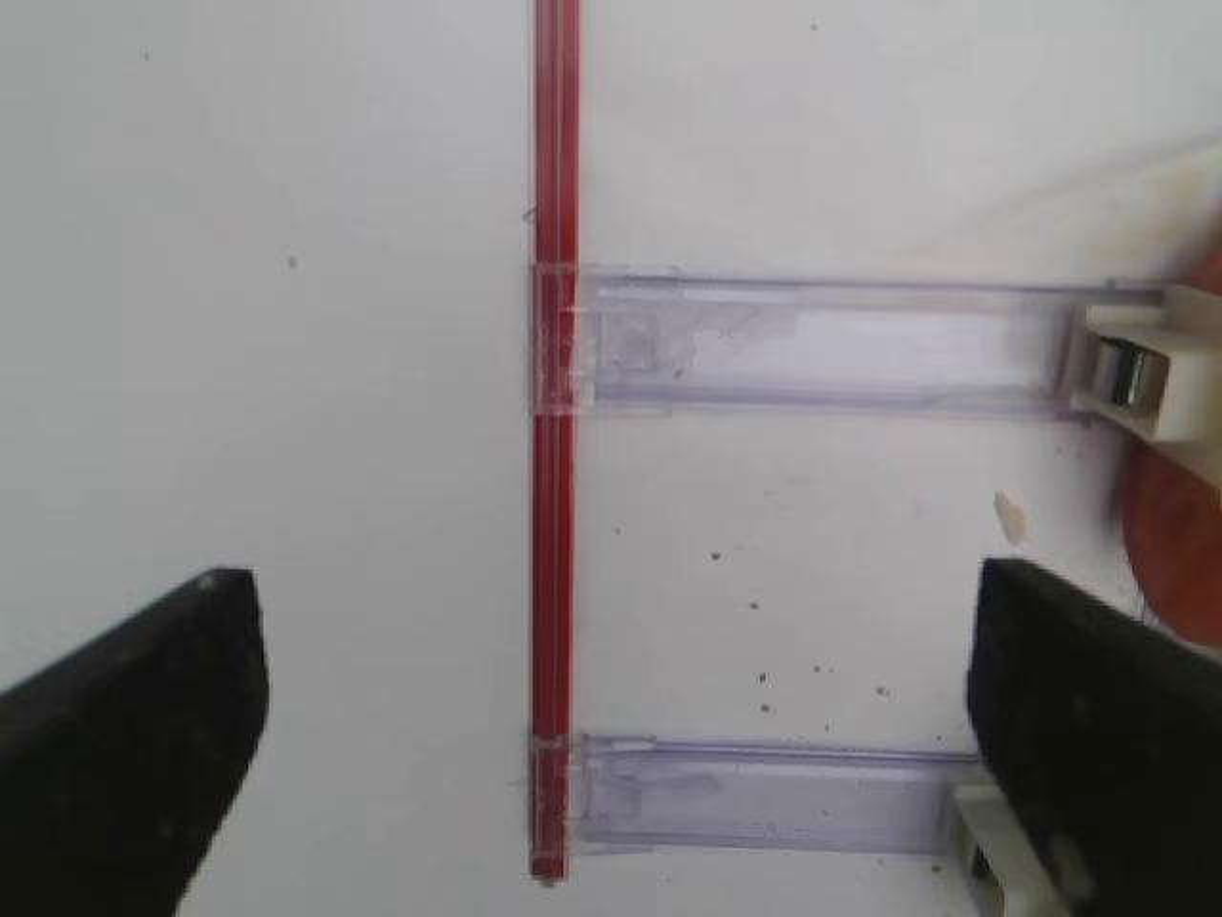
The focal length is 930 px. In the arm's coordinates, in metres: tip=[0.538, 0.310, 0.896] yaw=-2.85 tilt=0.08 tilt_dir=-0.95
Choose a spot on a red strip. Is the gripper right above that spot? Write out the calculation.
Red strip: at (556, 440)
Where the gripper would land: (623, 378)
Gap right in the image: about -0.018 m
Gap up in the image: about -0.017 m
Image right, in the arm's axes = (cos(yaw), sin(yaw)) = (cos(-2.85), sin(-2.85)) = (-0.958, -0.287)
Image up, in the arm's axes = (-sin(yaw), cos(yaw)) = (0.287, -0.958)
Move = gap right * image right + gap up * image up = -0.018 * (-0.958, -0.287) + (-0.017) * (0.287, -0.958) = (0.012, 0.021) m
Goal = tip + move = (0.538, 0.310) + (0.012, 0.021) = (0.550, 0.331) m
Length of the move = sqrt(0.012^2 + 0.021^2) = 0.024 m
Lined up (within 0.02 m)? 0.024 >= 0.02, so no
